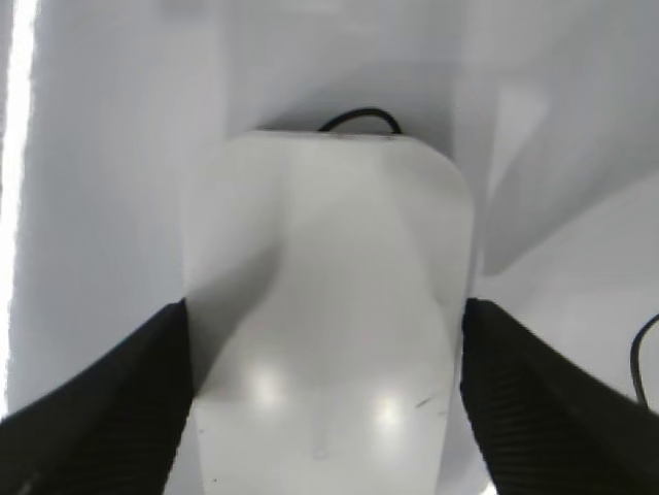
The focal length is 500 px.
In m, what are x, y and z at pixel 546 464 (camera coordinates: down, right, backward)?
(0.037, 0.034, -0.080)

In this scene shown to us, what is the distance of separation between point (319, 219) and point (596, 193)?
0.079m

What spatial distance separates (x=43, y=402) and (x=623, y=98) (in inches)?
5.44

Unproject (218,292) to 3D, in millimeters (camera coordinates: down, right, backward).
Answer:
(14, -25, -110)

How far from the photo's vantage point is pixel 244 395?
0.116m

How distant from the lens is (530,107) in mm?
128

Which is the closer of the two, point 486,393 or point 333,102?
point 486,393

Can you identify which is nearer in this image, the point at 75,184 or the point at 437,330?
the point at 437,330

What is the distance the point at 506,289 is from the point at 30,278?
14.6 cm

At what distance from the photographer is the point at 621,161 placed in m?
0.132

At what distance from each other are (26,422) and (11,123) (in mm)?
96

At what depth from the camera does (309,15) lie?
0.400 ft

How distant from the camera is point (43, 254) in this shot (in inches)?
6.08

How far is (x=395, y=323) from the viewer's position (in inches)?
4.37

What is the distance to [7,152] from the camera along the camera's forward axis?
0.141 m

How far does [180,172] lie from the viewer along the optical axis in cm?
14.0

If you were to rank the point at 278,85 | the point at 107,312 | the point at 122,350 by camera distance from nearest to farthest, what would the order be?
the point at 122,350, the point at 278,85, the point at 107,312

